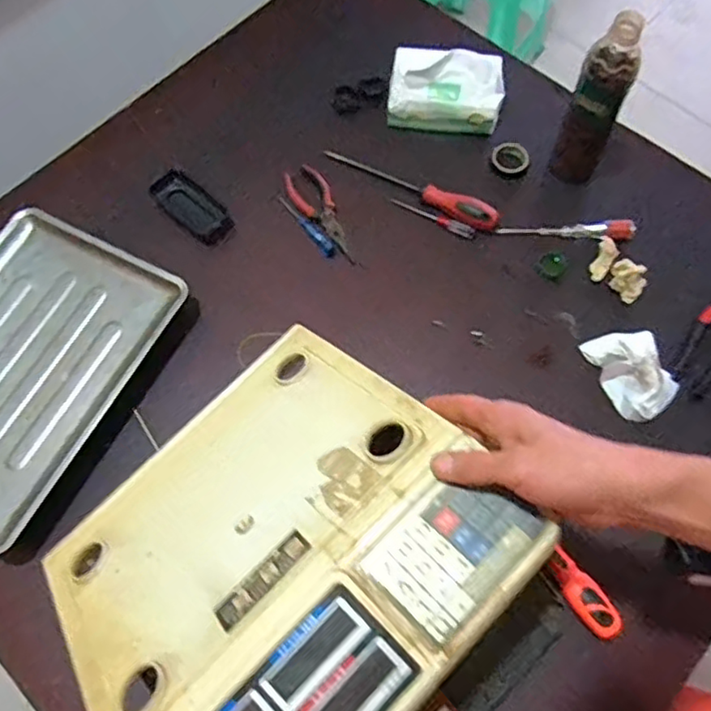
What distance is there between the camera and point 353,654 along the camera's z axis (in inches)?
15.69

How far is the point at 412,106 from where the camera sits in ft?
2.675

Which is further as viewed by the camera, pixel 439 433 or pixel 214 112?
pixel 214 112

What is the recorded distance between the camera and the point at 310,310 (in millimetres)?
755

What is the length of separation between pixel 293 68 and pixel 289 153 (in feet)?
0.451

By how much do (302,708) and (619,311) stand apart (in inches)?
22.09

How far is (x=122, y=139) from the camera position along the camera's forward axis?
32.76 inches

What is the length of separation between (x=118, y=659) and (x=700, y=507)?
404 mm

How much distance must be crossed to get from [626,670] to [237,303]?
1.888 feet

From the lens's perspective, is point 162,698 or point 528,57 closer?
point 162,698

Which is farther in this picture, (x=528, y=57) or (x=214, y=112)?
(x=528, y=57)

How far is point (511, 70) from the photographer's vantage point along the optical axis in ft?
2.896

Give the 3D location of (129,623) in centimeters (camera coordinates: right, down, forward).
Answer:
(-16.9, 20.0, 47.1)

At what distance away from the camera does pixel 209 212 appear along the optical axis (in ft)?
2.647

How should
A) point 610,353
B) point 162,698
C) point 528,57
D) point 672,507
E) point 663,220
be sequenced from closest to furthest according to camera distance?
1. point 672,507
2. point 162,698
3. point 610,353
4. point 663,220
5. point 528,57

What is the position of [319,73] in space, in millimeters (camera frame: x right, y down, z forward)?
(-49, -391, 877)

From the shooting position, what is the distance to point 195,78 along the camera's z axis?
2.793ft

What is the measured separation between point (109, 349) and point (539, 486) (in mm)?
522

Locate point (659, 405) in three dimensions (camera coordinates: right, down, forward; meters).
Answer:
(0.327, 0.054, 0.666)

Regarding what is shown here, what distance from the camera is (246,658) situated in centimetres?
40.6

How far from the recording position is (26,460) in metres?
0.673

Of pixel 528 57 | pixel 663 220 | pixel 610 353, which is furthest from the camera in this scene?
pixel 528 57

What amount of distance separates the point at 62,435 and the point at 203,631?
346mm
